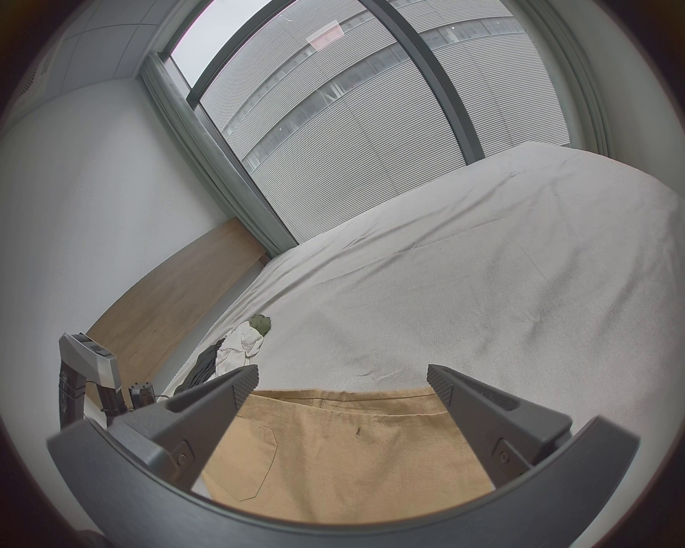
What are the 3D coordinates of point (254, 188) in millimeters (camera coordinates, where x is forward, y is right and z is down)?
(1233, -654, -650)

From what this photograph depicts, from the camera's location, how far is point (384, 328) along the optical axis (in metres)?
0.300

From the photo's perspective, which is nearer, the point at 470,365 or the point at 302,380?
the point at 470,365

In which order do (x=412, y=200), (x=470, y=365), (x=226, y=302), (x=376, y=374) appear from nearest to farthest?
(x=470, y=365), (x=376, y=374), (x=412, y=200), (x=226, y=302)

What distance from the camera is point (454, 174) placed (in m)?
0.738

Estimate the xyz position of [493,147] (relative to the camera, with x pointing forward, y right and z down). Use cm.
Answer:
(70.1, 83.0, -70.1)

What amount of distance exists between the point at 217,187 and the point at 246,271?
68.4cm

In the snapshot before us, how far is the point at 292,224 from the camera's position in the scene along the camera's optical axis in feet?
4.508

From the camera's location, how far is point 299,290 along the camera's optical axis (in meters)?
0.624

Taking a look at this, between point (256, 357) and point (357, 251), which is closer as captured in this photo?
point (256, 357)

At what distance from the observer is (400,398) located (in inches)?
7.35

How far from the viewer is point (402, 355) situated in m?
0.239

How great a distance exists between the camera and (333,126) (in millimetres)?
929

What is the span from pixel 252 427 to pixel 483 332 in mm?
365

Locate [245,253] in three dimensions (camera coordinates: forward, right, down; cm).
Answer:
(128.9, -72.0, -16.0)

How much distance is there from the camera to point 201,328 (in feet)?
2.892

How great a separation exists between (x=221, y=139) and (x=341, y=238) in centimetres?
129.1

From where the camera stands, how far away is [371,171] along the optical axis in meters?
1.032

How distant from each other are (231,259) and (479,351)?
1383 millimetres

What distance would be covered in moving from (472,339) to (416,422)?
4.78 inches

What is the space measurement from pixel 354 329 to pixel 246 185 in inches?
51.44

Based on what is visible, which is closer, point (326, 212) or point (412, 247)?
point (412, 247)

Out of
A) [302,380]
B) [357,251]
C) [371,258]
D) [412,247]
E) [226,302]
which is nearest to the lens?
[302,380]
